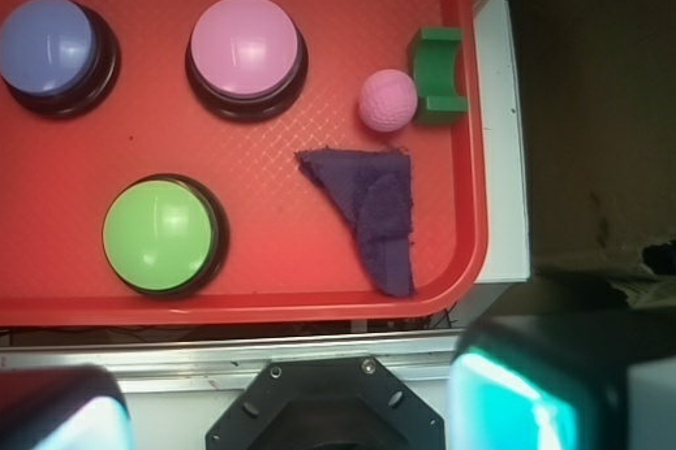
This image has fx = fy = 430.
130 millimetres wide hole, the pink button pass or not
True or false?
true
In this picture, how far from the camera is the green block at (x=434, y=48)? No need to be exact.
306 millimetres
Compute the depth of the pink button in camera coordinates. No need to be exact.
292 millimetres
